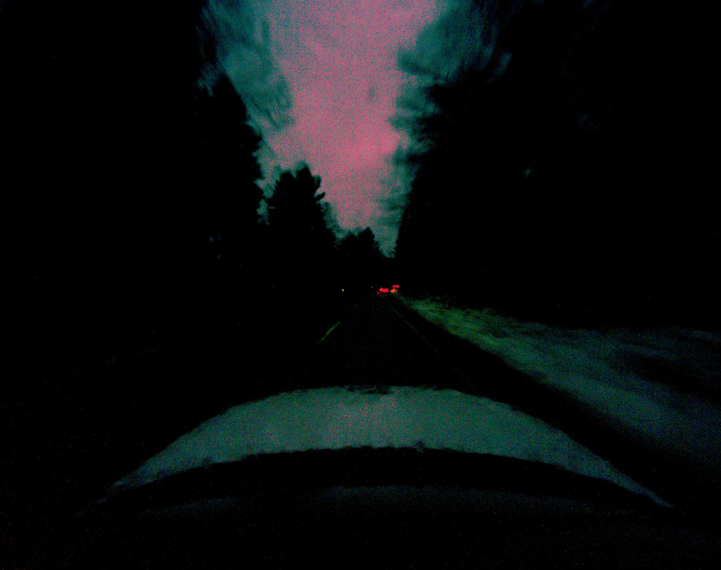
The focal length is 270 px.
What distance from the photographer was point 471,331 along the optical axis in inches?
318

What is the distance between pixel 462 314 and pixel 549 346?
6737mm

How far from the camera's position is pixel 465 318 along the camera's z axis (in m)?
12.3

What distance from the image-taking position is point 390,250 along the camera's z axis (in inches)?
2130

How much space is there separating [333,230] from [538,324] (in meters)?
54.3

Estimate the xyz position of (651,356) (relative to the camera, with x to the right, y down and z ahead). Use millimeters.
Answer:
(4458, 1127, 4206)

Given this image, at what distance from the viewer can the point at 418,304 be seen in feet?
67.4

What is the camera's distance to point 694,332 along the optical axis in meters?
4.15

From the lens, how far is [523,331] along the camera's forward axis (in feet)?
26.7

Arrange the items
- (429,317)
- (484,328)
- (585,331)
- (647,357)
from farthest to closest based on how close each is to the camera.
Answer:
(429,317), (484,328), (585,331), (647,357)

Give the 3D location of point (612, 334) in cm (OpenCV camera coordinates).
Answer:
(521, 107, 569)

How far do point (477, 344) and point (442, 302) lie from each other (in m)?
12.4

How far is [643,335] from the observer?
4899 millimetres

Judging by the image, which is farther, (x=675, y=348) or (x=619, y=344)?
(x=619, y=344)

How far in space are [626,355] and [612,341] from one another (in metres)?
0.71

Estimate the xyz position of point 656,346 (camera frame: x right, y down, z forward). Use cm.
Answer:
(474, 100, 439)

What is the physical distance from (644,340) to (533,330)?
343cm

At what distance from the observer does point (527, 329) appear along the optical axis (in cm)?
845

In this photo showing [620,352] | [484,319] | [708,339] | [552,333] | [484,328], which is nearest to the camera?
[708,339]

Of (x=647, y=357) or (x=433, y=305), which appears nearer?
(x=647, y=357)

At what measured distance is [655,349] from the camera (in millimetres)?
4306

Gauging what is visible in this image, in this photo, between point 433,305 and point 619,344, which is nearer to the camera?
point 619,344

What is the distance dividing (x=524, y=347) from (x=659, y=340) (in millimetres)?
2364
